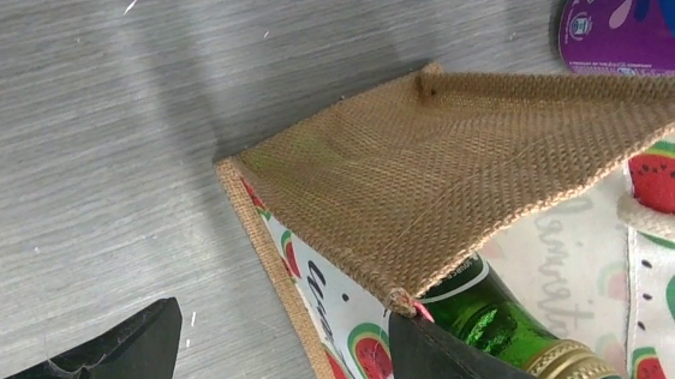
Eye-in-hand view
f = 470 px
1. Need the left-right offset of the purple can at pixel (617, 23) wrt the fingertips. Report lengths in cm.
Right by 17.8 cm
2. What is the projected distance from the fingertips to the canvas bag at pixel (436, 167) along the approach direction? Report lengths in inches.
Around 2.2 in
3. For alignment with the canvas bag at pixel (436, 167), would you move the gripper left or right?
Right
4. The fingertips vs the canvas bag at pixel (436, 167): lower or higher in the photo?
Lower
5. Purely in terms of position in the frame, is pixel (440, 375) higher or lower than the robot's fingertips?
Lower
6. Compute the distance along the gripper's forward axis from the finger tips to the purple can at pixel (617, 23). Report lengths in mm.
Around 175 mm
